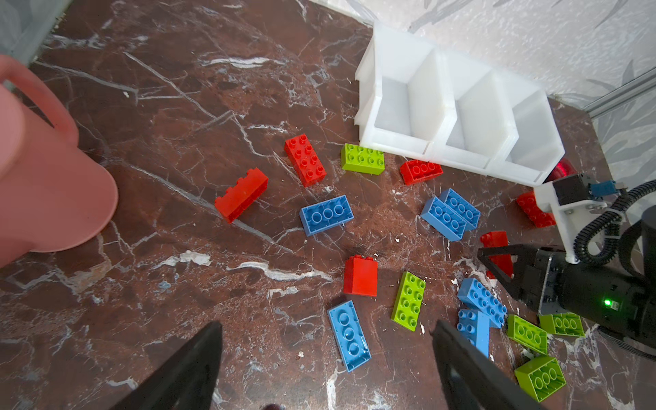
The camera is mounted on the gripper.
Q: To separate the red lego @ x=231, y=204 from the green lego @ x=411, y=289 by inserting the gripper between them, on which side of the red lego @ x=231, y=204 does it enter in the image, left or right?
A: Right.
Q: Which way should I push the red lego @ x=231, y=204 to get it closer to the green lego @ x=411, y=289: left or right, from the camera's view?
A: Right.
